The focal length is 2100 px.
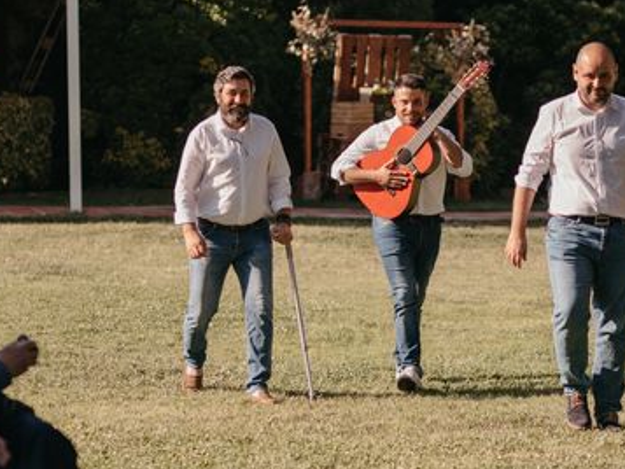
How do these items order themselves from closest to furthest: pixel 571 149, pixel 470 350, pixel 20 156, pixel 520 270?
pixel 571 149 < pixel 470 350 < pixel 520 270 < pixel 20 156

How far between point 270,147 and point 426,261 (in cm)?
121

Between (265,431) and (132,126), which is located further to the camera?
(132,126)

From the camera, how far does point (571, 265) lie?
34.2ft

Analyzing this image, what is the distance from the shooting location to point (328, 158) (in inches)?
1001

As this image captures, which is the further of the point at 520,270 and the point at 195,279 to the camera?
the point at 520,270

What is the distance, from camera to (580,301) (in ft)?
34.3

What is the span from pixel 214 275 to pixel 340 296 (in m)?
4.96

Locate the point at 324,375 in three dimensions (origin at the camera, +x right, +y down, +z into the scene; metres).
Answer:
(0.07, 0.84, 12.59)

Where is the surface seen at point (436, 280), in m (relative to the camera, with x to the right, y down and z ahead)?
(1.05, 0.39, 17.75)

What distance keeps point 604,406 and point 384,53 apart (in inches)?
578

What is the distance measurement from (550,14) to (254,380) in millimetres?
16305

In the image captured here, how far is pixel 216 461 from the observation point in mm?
9683

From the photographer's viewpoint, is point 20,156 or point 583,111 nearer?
point 583,111

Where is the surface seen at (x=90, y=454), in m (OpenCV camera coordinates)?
(-1.04, 1.03, 9.89)

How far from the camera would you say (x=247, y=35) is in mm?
25630

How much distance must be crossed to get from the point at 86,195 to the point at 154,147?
3.80ft

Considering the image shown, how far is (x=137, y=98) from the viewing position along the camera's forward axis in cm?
2537

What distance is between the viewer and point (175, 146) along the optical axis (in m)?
25.6

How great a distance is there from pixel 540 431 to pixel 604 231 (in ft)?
3.44

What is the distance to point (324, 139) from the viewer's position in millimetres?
25354

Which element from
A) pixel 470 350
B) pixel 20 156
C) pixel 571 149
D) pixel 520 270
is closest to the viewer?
pixel 571 149

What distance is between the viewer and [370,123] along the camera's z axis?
2481cm
